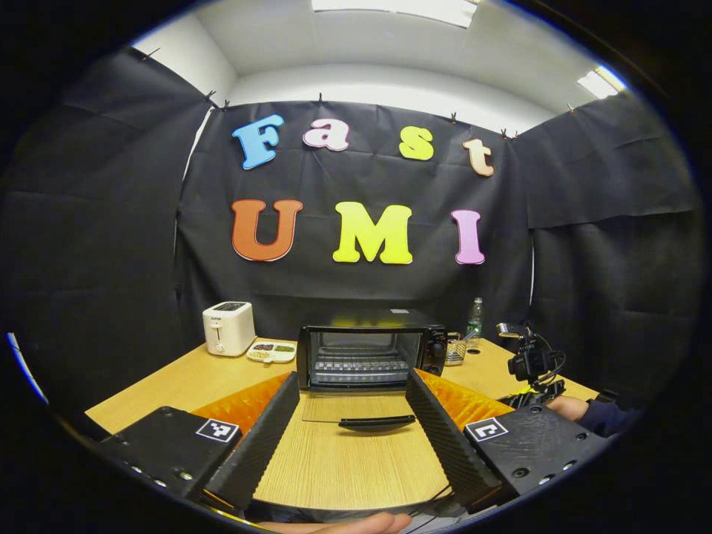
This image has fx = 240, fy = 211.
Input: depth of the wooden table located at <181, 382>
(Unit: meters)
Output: 0.372 m
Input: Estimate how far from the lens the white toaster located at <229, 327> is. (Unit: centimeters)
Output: 57.5 cm
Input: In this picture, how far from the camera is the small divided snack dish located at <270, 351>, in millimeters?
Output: 650 mm
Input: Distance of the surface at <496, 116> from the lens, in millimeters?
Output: 1041 mm
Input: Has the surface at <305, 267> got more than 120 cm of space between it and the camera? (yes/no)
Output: No
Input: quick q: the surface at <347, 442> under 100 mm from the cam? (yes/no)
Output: No
